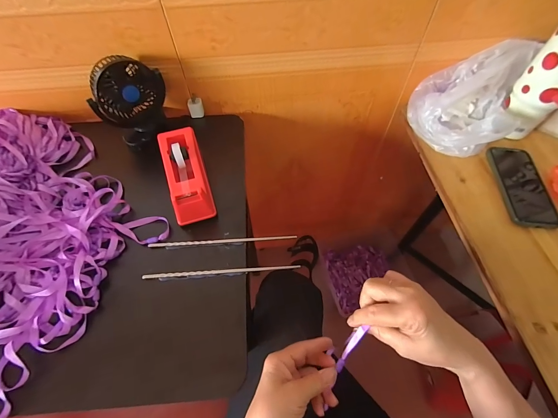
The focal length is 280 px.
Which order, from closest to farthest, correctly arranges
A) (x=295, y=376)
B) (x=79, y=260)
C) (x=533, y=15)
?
1. (x=295, y=376)
2. (x=79, y=260)
3. (x=533, y=15)

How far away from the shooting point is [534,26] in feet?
1.72

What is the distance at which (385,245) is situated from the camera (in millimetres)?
1118

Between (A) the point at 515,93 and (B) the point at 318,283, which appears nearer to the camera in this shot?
(A) the point at 515,93

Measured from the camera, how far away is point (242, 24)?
1.563 feet

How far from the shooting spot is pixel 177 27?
0.47 m

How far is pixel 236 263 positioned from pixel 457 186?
41.9 cm

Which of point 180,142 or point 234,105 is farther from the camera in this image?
point 234,105

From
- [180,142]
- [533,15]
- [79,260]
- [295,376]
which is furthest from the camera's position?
[533,15]

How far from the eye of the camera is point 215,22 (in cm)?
46.9

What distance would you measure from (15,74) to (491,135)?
868mm

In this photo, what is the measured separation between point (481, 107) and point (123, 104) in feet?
2.23

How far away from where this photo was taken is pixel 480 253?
0.44m

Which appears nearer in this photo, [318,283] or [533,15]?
[533,15]

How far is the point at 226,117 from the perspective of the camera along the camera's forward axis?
62.7 centimetres

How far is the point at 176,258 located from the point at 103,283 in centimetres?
10.7

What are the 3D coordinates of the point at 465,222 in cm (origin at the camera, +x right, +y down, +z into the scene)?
(31.0, 2.3, 46.9)

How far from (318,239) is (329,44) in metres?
0.76

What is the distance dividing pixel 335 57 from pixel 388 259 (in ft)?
2.77

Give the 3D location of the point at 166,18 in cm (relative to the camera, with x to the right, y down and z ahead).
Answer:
(-18.4, -31.0, 45.8)

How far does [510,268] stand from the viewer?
0.43 meters

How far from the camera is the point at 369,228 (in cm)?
110.5

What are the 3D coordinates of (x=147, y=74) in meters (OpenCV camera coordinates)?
(-0.236, -0.242, 0.507)
